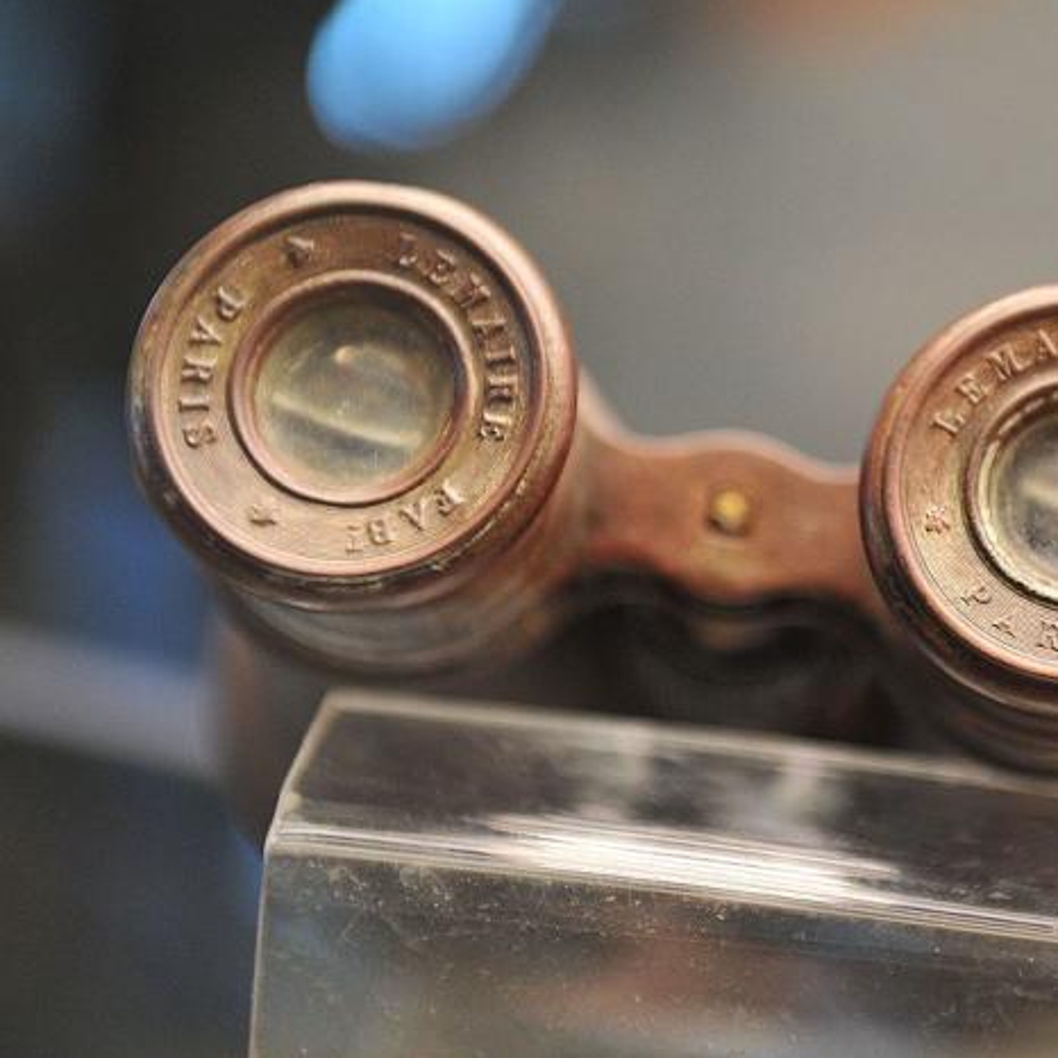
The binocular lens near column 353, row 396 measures 18 mm across.
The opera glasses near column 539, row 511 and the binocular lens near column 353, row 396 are 18 mm apart.
